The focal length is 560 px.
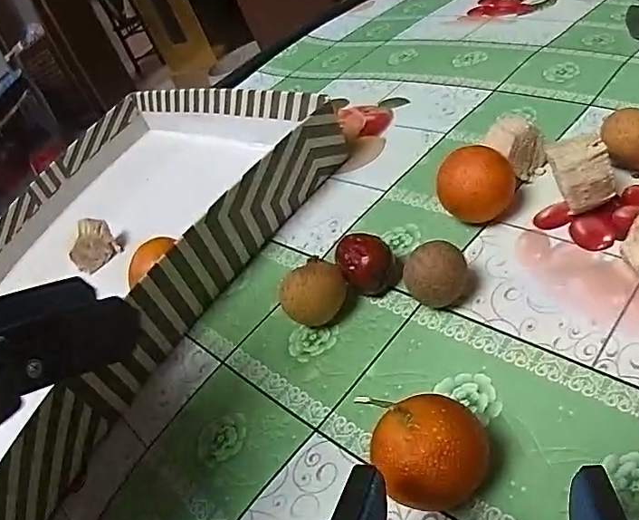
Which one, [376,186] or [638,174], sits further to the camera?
[376,186]

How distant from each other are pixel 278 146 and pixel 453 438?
167 mm

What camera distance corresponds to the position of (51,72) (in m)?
3.481

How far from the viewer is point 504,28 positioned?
356mm

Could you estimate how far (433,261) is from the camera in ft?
0.589

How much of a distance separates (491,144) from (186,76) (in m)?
2.349

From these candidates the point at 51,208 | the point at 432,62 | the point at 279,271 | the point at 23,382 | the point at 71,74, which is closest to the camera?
the point at 23,382

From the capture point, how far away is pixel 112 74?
3.588 metres

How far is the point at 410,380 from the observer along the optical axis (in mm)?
176

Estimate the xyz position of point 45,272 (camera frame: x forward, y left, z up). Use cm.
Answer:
(34.8, 18.8, -0.2)

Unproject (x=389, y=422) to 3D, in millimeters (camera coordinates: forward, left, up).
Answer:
(135, -17, -40)

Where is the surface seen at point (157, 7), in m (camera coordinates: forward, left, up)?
(2.113, 0.730, 1.048)

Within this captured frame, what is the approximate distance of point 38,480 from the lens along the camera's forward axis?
195 mm

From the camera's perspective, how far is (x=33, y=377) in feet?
0.440

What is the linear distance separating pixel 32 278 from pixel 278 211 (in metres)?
0.204

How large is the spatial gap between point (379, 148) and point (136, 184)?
0.595 feet

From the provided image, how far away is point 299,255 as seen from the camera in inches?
9.89

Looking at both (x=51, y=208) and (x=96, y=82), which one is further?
(x=96, y=82)

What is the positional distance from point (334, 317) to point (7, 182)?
4.173 m

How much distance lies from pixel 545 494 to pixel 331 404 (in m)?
0.078

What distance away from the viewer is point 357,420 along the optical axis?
17.3cm

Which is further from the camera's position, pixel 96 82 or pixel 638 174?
pixel 96 82

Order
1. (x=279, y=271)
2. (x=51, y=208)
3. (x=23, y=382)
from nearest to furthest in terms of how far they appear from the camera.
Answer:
1. (x=23, y=382)
2. (x=279, y=271)
3. (x=51, y=208)
